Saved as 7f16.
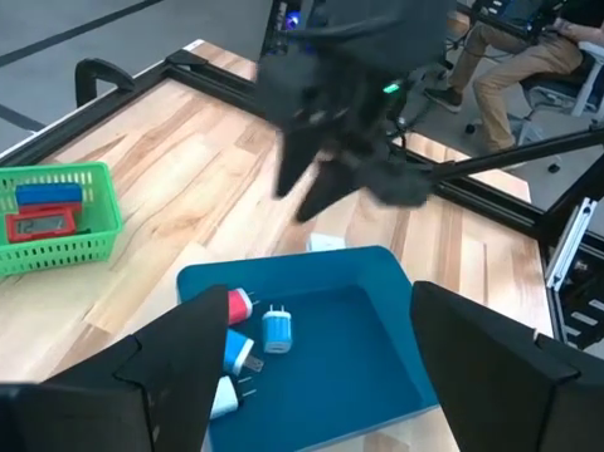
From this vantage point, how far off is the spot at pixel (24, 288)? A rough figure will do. 40 cm
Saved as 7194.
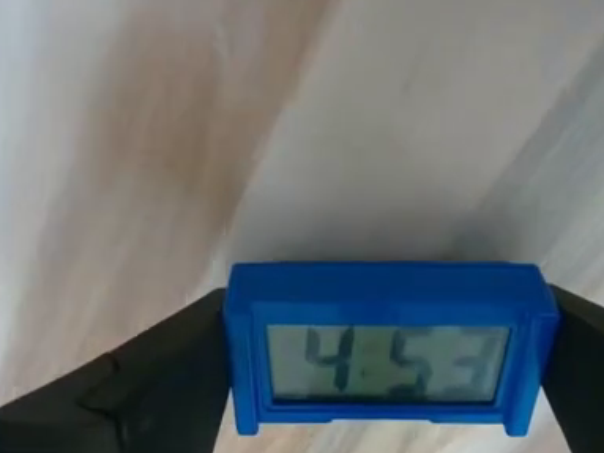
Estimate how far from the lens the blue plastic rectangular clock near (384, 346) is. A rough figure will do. 9 cm
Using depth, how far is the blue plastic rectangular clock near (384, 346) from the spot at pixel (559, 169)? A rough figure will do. 5 cm
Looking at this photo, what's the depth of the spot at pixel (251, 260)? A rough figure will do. 11 cm
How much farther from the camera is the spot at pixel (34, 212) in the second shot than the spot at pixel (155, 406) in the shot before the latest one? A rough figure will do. 5 cm
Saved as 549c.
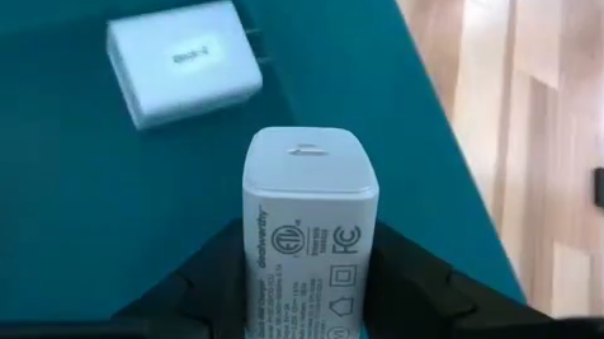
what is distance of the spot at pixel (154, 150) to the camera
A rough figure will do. 15 cm
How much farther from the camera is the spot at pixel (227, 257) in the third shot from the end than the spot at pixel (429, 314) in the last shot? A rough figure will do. 44 cm
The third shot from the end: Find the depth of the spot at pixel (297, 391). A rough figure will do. 41 cm
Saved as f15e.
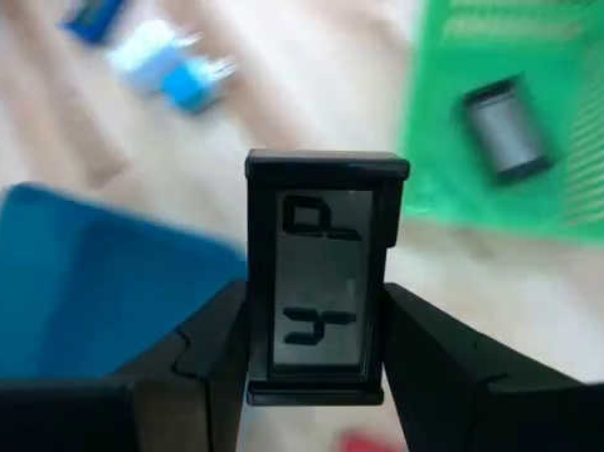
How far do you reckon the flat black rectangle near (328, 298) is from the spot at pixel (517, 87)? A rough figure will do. 23 cm
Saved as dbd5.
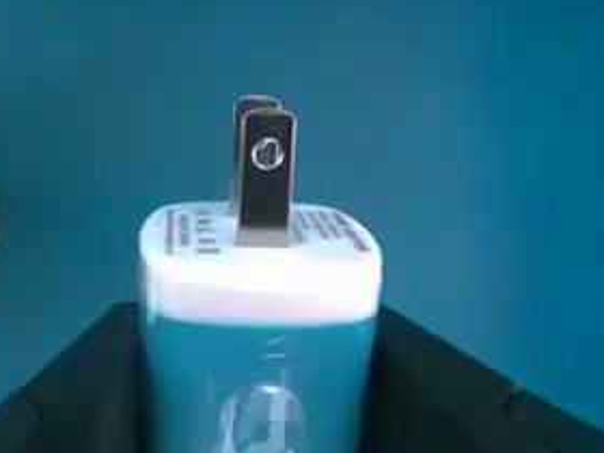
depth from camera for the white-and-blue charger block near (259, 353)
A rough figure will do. 8 cm
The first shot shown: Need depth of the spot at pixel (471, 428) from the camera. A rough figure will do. 8 cm
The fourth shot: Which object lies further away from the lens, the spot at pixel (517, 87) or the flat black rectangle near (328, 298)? the spot at pixel (517, 87)
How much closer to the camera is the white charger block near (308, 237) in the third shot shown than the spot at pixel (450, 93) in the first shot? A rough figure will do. 300 cm
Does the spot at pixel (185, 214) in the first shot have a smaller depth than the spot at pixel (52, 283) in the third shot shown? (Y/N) N
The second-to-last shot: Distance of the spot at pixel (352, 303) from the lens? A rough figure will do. 10 cm
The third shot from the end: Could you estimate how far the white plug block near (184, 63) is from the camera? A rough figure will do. 14 cm
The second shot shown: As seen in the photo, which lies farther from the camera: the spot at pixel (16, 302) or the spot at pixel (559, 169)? the spot at pixel (16, 302)
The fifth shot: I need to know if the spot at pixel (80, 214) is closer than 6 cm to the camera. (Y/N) N
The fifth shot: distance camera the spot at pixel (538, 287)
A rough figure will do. 20 cm
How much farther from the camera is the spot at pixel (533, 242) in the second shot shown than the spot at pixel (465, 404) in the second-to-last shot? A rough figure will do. 4 cm
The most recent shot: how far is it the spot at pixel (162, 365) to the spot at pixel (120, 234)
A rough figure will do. 6 cm
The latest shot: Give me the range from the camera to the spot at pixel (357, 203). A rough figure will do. 16 cm
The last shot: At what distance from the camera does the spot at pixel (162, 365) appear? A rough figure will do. 8 cm
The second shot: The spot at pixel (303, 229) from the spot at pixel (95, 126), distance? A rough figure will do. 4 cm
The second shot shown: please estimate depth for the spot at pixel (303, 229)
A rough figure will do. 11 cm
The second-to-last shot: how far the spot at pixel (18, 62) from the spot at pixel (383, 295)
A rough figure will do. 43 cm
